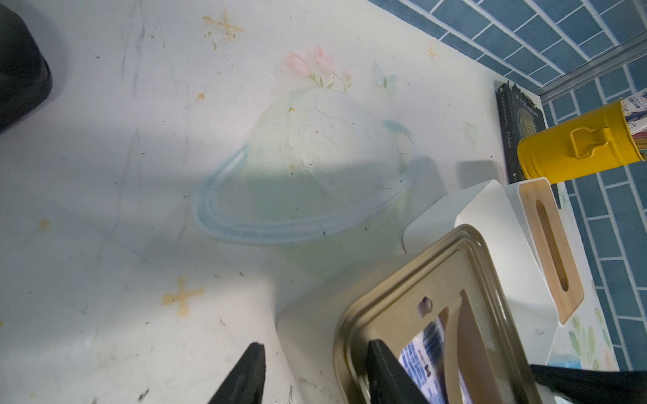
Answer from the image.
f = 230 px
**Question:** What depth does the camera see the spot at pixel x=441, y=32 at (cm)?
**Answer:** Roughly 40.5 centimetres.

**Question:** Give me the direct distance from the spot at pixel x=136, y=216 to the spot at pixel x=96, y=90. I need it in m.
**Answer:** approx 0.084 metres

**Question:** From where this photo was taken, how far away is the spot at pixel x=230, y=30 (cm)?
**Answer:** Estimated at 20.7 centimetres.

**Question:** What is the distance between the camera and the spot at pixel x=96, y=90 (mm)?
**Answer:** I'd say 151 millimetres.

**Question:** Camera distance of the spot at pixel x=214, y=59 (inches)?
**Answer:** It's roughly 7.6 inches from the lens.

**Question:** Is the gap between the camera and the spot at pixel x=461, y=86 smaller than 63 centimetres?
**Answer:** Yes

